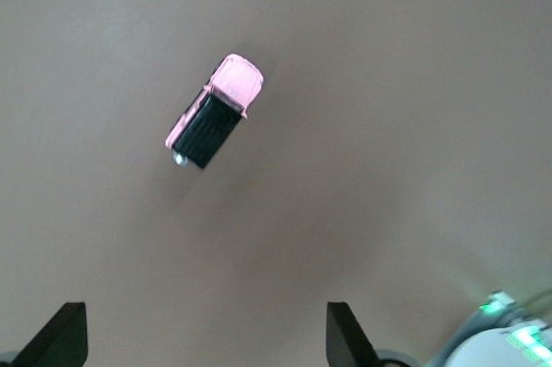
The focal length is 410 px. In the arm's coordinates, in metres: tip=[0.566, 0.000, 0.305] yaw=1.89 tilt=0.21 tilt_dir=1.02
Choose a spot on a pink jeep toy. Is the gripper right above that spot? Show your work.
Pink jeep toy: pixel (212, 116)
Going straight down, the gripper lands at: (186, 151)
Gap right in the image ~ 0.028 m
Gap up in the image ~ 0.035 m
Image right, in the arm's axes = (cos(yaw), sin(yaw)) = (cos(1.89), sin(1.89)) = (-0.314, 0.949)
Image up, in the arm's axes = (-sin(yaw), cos(yaw)) = (-0.949, -0.314)
Move = gap right * image right + gap up * image up = 0.028 * (-0.314, 0.949) + 0.035 * (-0.949, -0.314) = (-0.042, 0.016) m
Target = tip + move = (0.566, 0.000) + (-0.042, 0.016) = (0.524, 0.016) m
Distance to move = sqrt((-0.042)**2 + 0.016**2) = 0.045 m
Lined up (within 0.02 m)? 0.045 >= 0.02, so no
